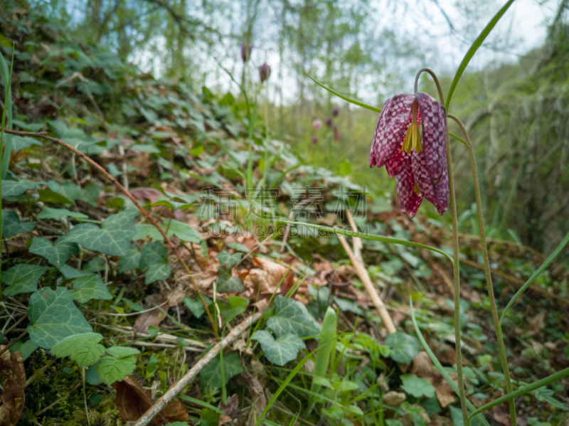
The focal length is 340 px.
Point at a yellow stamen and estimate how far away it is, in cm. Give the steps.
Location: (412, 133)
Edges: (410, 153), (415, 100)
Size in pixels = sqrt((415 - 410)^2 + (153 - 100)^2) = 53 px
Actual size ≈ 1.8 cm
Distance = focal length * actual size / size in pixels = 340 * 1.8 / 53 = 11.5 cm
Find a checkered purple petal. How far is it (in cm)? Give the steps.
Location: (433, 135)
Edges: (427, 94), (427, 198)
Size in pixels = 198 - 94 = 104 px
Actual size ≈ 3.5 cm
Distance = focal length * actual size / size in pixels = 340 * 3.5 / 104 = 11.4 cm
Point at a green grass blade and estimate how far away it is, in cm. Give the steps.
Location: (369, 237)
Edges: (281, 219), (451, 257)
Size in pixels = sqrt((451 - 281)^2 + (257 - 219)^2) = 174 px
Actual size ≈ 5.7 cm
Distance = focal length * actual size / size in pixels = 340 * 5.7 / 174 = 11.1 cm
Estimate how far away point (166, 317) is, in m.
0.158
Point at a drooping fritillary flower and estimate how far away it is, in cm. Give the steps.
Location: (413, 149)
Edges: (403, 95), (439, 213)
Size in pixels = sqrt((439 - 403)^2 + (213 - 95)^2) = 123 px
Actual size ≈ 4.3 cm
Distance = focal length * actual size / size in pixels = 340 * 4.3 / 123 = 11.9 cm
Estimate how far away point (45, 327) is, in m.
0.118
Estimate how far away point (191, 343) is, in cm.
14.7
